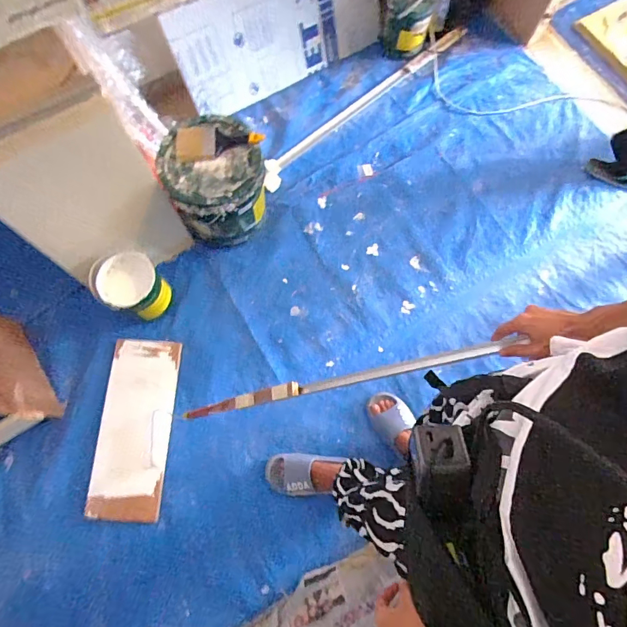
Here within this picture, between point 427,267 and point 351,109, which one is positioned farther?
point 351,109

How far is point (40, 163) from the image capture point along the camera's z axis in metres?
1.061

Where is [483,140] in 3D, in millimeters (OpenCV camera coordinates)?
(683, -696, 1681)

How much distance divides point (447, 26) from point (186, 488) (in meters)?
2.058

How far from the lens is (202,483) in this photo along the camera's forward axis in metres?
1.319

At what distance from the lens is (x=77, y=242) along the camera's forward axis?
124.9 centimetres

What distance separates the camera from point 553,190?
1623 mm

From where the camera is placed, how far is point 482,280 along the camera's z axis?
4.899 feet

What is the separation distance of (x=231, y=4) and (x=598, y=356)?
1492mm

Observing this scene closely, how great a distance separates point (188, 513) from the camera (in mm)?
1293

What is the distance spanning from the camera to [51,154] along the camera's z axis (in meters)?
1.057

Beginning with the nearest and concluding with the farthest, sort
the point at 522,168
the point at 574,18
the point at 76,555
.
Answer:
the point at 76,555 < the point at 522,168 < the point at 574,18

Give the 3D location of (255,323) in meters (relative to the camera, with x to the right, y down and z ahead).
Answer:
(-0.198, 0.033, 1.441)

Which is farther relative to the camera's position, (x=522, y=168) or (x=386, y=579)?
(x=522, y=168)

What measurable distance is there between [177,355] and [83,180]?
0.596m

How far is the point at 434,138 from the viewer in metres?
1.650

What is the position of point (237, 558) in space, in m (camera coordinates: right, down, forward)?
(-0.230, 0.741, 1.266)

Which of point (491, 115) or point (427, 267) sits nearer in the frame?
point (427, 267)

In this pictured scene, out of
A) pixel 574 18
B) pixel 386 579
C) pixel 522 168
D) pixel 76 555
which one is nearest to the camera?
pixel 386 579

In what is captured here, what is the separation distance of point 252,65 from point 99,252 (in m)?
0.905

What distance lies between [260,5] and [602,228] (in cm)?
146.3

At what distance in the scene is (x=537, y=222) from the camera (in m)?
1.583

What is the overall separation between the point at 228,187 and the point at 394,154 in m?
0.753
